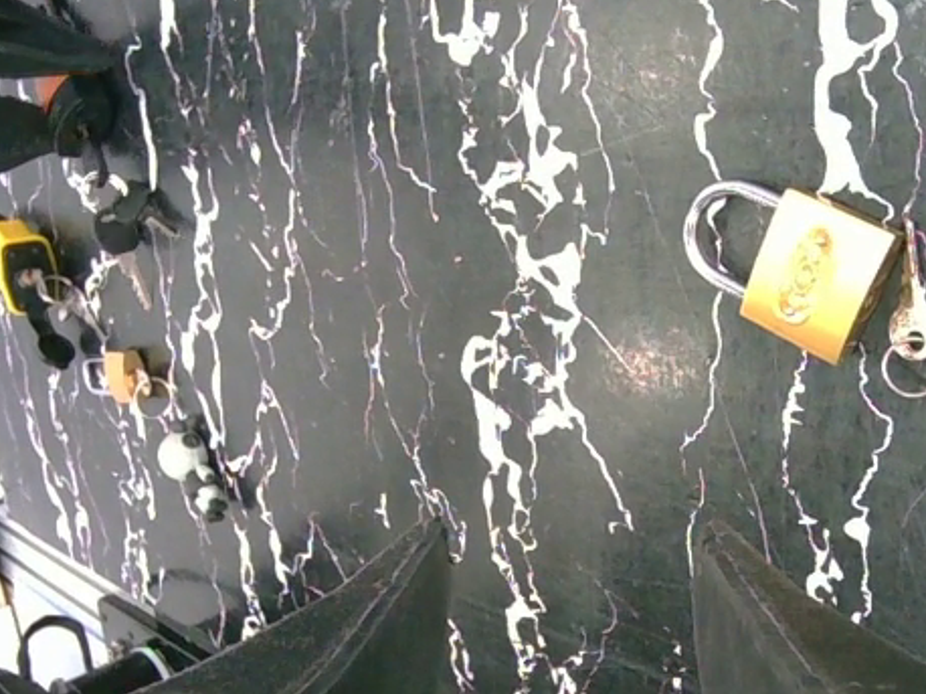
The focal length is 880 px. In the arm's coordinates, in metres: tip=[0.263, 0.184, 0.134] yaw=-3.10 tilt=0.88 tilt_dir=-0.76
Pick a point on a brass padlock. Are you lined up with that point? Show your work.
Brass padlock: at (815, 274)
Spot straight below the gripper: (834, 390)
Gap right in the image: about -0.003 m
Gap up in the image: about 0.032 m
Image right, in the arm's axes = (cos(yaw), sin(yaw)) = (cos(-3.10), sin(-3.10)) = (-0.999, -0.042)
Image up, in the arm's axes = (-sin(yaw), cos(yaw)) = (0.042, -0.999)
Move = gap right * image right + gap up * image up = -0.003 * (-0.999, -0.042) + 0.032 * (0.042, -0.999) = (0.004, -0.032) m
Goal = tip + move = (0.263, 0.184) + (0.004, -0.032) = (0.267, 0.152) m
Length of the move = sqrt(0.004^2 + (-0.032)^2) = 0.032 m
Lined up (within 0.02 m)? 0.032 >= 0.02, so no
